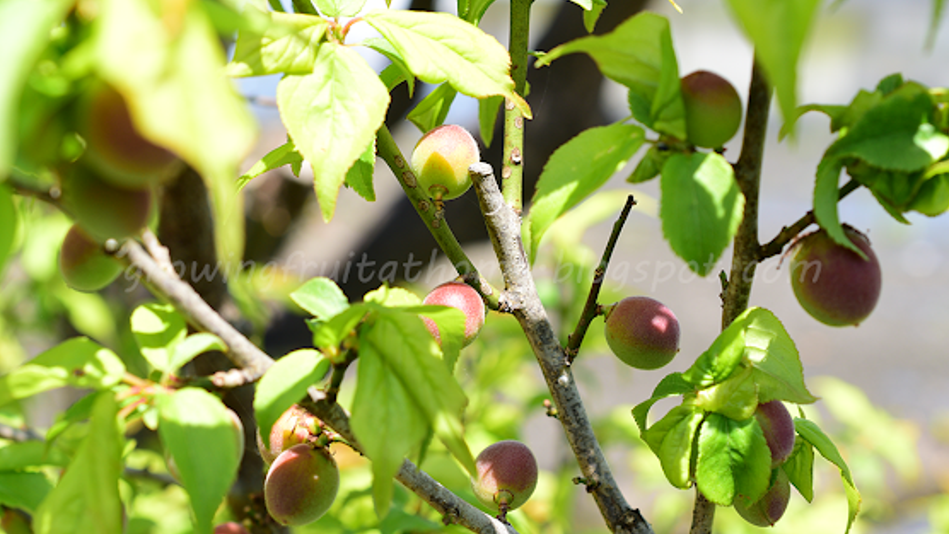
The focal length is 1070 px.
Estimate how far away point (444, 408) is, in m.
0.247
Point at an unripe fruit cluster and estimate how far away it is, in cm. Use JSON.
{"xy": [108, 186], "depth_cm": 21.2}
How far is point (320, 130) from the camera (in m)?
0.255
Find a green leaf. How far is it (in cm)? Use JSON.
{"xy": [82, 510], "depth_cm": 25.1}
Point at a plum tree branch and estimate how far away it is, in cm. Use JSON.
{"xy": [408, 468], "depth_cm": 28.2}
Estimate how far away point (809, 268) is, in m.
0.290
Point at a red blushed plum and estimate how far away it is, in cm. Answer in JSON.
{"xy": [120, 140], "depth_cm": 19.4}
